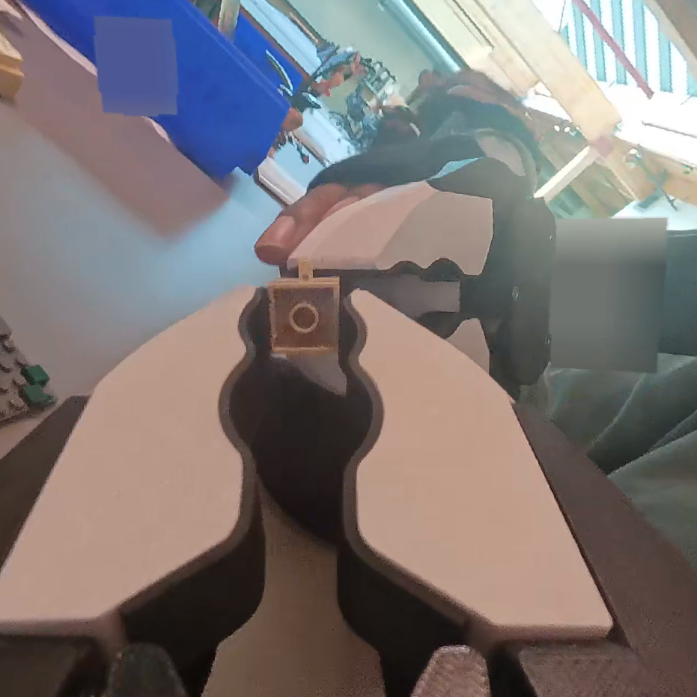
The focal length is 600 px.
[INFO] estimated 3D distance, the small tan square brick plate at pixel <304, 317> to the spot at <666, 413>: 316 mm.
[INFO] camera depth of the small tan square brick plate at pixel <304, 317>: 140 mm.
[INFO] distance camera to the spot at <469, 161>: 197 mm.
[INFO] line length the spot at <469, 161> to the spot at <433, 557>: 154 mm.
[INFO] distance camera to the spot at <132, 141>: 506 mm.
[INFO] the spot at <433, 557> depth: 71 mm.
